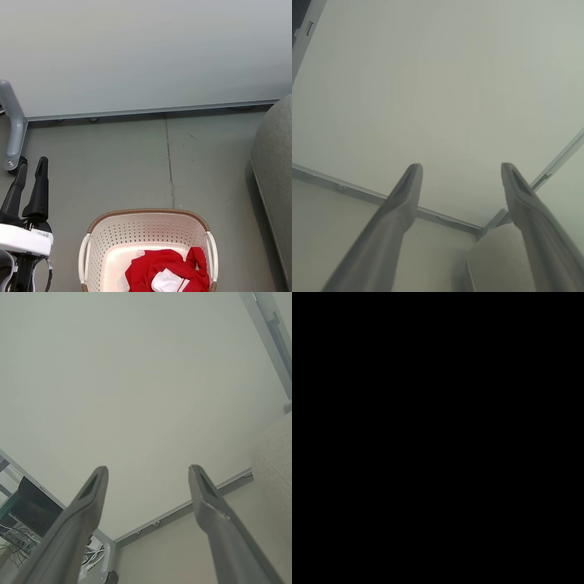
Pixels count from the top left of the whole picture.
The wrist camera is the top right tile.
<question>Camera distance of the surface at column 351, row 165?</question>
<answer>0.746 m</answer>
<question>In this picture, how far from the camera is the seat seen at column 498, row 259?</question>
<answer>0.589 m</answer>
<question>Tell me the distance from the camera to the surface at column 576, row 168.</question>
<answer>0.887 m</answer>
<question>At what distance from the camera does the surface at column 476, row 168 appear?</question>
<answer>0.821 m</answer>
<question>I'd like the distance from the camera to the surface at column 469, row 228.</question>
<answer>1.063 m</answer>
